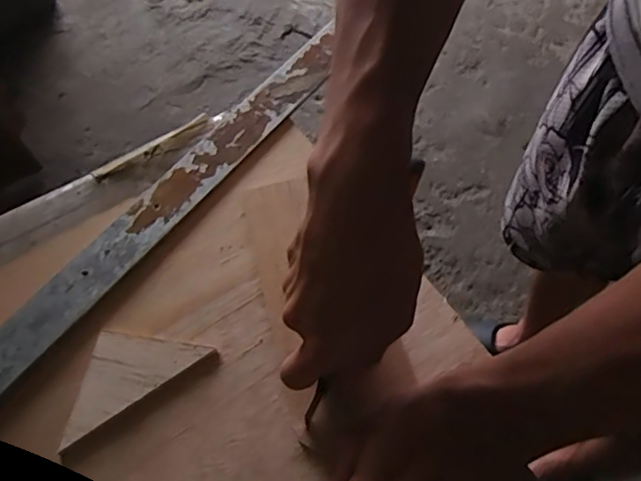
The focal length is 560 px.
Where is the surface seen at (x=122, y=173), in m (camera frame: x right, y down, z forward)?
(-0.152, -0.051, 0.433)

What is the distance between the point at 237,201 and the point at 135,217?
0.074 metres

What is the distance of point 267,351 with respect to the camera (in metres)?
0.358

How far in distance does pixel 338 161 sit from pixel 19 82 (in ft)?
5.095

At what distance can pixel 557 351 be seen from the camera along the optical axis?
0.244 m

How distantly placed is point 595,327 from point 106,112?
1.452 metres

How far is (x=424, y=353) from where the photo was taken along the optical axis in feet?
1.156

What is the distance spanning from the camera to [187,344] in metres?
0.361

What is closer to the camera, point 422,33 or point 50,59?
point 422,33

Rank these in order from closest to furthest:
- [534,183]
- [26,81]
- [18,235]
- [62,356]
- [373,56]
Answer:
[373,56] < [62,356] < [18,235] < [534,183] < [26,81]

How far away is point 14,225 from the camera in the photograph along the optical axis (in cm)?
41.7

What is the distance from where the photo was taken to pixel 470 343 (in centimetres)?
35.2

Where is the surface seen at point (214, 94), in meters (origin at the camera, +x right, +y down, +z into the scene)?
(-0.282, -0.387, 1.496)

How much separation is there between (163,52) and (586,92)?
1365 mm

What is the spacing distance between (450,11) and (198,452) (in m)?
0.282

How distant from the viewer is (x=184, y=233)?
15.76 inches

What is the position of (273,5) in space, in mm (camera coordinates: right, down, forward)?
(-135, -670, 1609)

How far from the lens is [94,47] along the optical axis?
5.235 feet

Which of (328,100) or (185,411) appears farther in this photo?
(185,411)

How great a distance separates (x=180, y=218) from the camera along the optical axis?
403 mm

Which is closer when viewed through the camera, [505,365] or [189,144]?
[505,365]

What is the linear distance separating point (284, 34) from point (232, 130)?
4.122 ft

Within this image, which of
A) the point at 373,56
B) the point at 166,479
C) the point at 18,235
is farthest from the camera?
the point at 18,235
